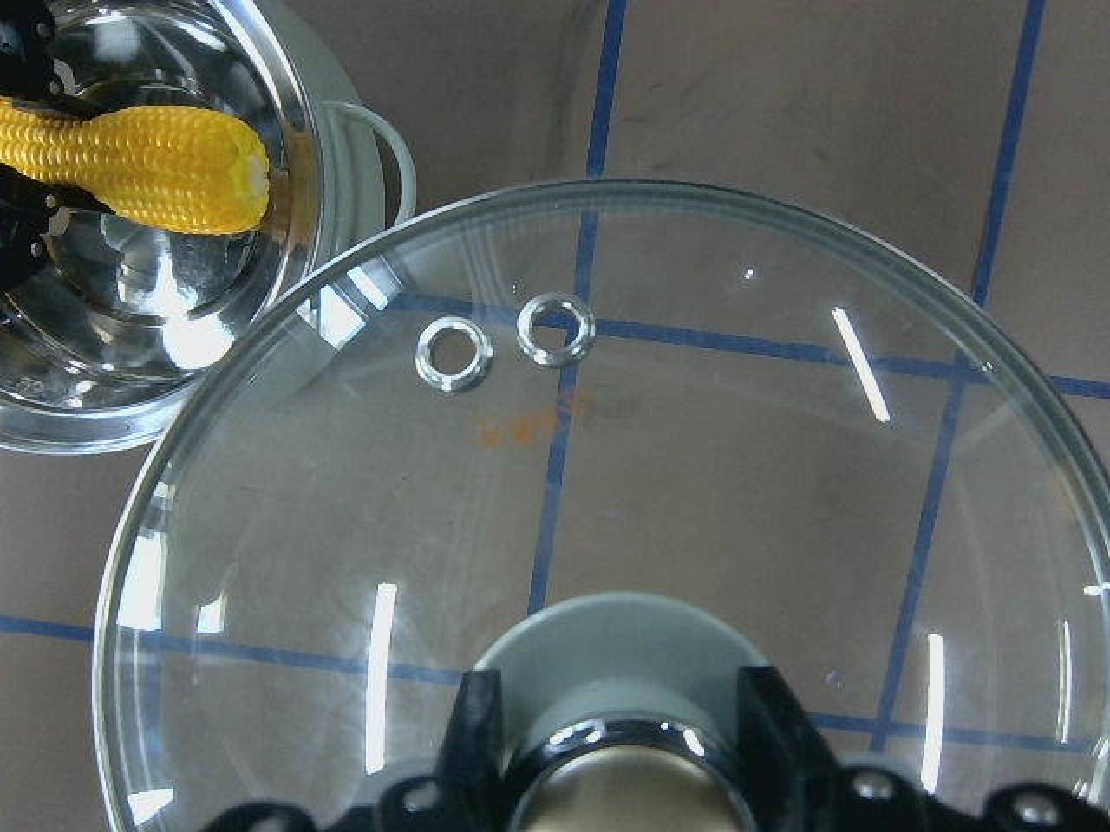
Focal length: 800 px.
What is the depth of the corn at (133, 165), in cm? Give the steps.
Actual size ~ 5.1 cm
Opposite edges: (131, 218), (136, 107)
Apparent size = sqrt((136 - 131)**2 + (218 - 107)**2) = 111 px
Depth = focal length * actual size / apparent size = 800 * 5.1 / 111 = 36.8 cm
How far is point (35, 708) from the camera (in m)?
0.521
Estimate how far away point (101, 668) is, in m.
0.187
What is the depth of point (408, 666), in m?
0.257
